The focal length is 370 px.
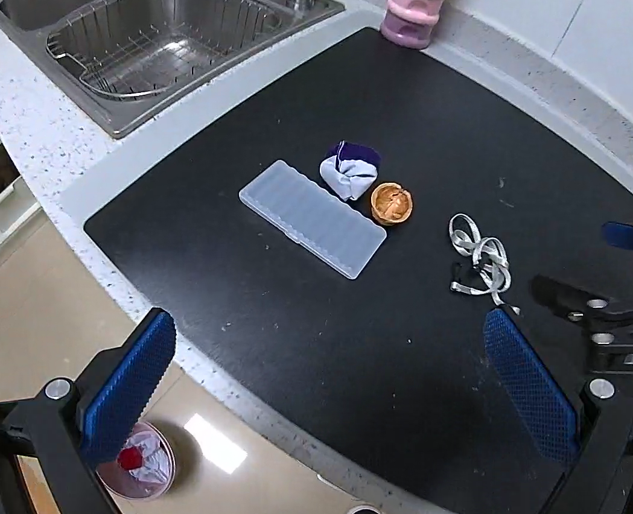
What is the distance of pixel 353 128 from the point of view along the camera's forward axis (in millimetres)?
342

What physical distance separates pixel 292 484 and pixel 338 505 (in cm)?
13.9

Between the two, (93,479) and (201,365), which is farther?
(201,365)

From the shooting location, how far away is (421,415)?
0.227 meters

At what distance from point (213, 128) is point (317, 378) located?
0.765 ft

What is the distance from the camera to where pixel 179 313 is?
0.778ft

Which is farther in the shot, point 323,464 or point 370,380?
point 370,380

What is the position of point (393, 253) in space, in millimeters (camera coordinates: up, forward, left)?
(2, 283, -59)

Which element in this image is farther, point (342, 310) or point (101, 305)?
point (101, 305)

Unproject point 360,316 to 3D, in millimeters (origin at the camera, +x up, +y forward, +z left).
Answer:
(-42, 255, -30)

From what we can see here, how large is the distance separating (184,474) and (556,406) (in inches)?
41.20

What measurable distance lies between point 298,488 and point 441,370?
84.7cm

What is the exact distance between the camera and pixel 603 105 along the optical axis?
37.9cm

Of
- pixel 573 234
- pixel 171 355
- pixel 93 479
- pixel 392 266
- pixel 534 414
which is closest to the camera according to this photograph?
pixel 93 479

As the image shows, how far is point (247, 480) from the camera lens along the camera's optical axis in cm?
86.4

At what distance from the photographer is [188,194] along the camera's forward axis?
0.281 meters

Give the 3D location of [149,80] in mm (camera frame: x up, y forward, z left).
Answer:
(296, 545, 295)

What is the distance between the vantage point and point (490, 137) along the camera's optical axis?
0.371 meters

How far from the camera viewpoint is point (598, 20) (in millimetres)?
305

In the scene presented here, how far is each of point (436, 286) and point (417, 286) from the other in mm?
16

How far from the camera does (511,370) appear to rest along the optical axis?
0.091m

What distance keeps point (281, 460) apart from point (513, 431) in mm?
835

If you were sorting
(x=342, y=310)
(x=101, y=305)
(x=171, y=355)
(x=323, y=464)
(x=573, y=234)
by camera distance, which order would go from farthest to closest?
(x=101, y=305) → (x=573, y=234) → (x=342, y=310) → (x=323, y=464) → (x=171, y=355)
